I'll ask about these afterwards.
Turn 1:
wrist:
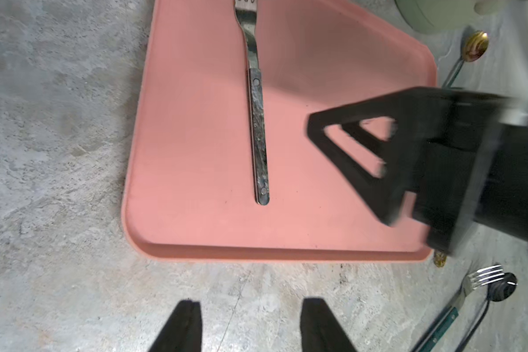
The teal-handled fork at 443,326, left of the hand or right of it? Right
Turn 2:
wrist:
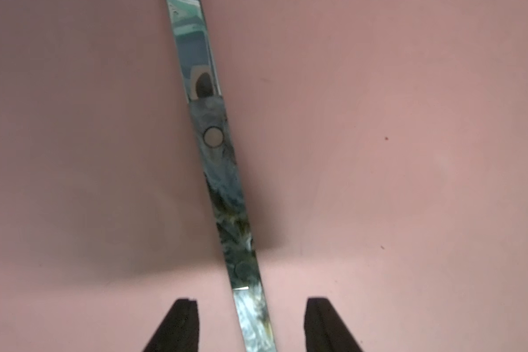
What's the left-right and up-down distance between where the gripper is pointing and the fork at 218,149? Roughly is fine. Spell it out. Left one centimetre and up four centimetres
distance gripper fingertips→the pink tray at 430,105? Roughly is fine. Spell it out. Ten centimetres
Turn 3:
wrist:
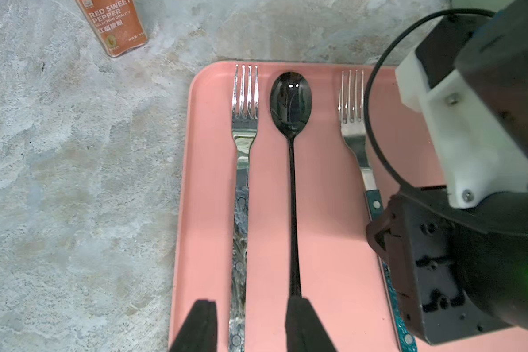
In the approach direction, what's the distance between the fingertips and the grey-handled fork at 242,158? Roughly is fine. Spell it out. Sixteen centimetres
